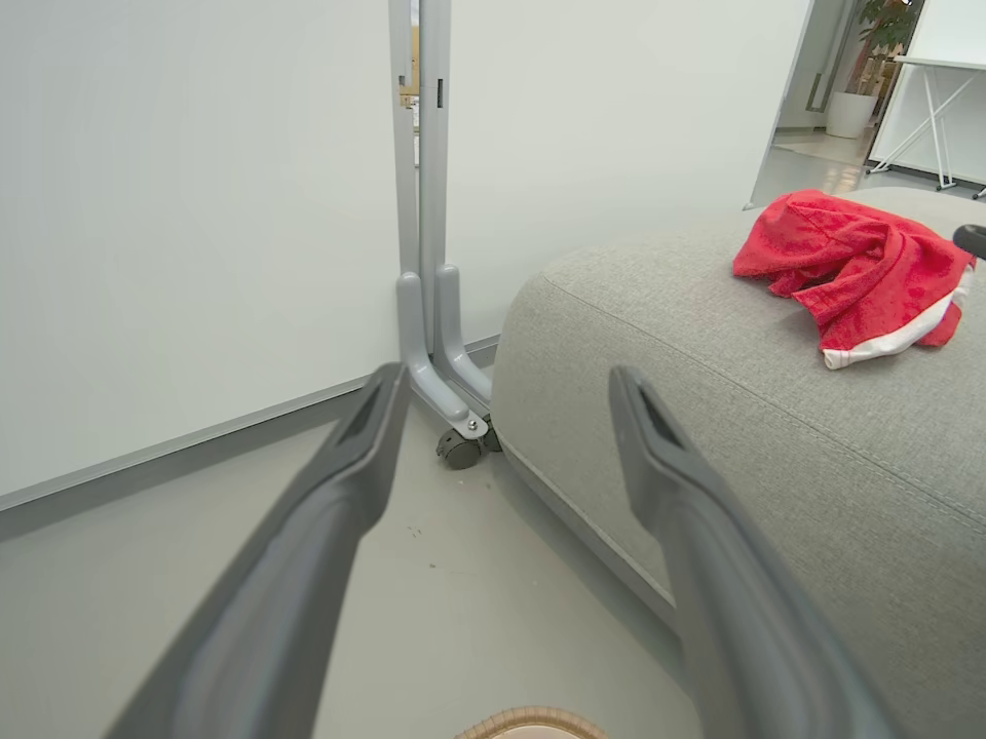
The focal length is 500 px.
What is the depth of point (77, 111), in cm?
44.8
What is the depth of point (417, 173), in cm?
70.8
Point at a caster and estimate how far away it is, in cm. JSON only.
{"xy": [459, 450], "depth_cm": 73.1}
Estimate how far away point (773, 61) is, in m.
1.098
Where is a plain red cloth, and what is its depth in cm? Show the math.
Position in the image: (857, 260)
Edges: (754, 225), (949, 338)
Size in pixels = sqrt((949 - 754)^2 + (338 - 225)^2) = 225 px
Actual size: about 18.2 cm
Distance = focal length * actual size / size in pixels = 500 * 18.2 / 225 = 40.4 cm
